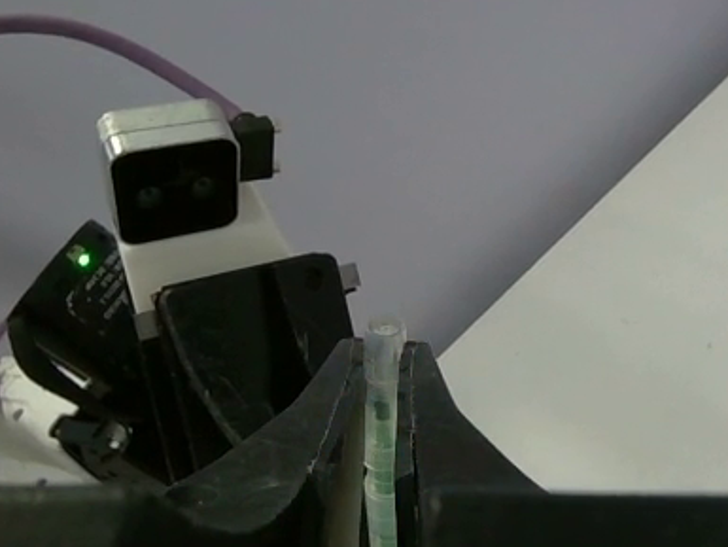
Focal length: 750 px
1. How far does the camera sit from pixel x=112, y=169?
Pixel x=112, y=169 sits about 0.234 m away.
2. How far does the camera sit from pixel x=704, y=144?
Pixel x=704, y=144 sits about 0.712 m away.
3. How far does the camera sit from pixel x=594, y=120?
Pixel x=594, y=120 sits about 0.801 m away.
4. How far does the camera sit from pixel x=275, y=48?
Pixel x=275, y=48 sits about 0.700 m away.
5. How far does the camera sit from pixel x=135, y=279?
Pixel x=135, y=279 sits about 0.255 m away.
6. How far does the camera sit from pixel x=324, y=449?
Pixel x=324, y=449 sits about 0.091 m away.
